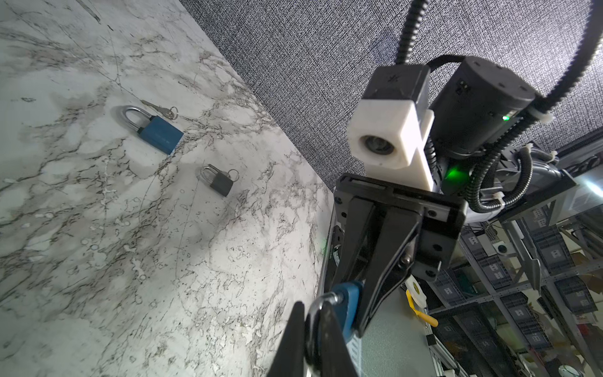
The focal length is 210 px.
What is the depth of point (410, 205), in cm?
15.2
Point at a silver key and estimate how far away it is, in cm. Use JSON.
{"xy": [163, 111], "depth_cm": 32.6}
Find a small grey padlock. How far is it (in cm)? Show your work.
Pixel: (219, 182)
Opposite edges: (201, 167), (231, 188)
Size in pixels = √((231 − 201)² + (188 − 167)²) = 37 px
Physical size ≈ 5.5 cm
Distance from the camera = focal length × physical size / size in pixels = 210 × 5.5 / 37 = 31.2 cm
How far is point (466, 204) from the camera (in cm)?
14.9
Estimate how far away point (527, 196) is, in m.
0.372
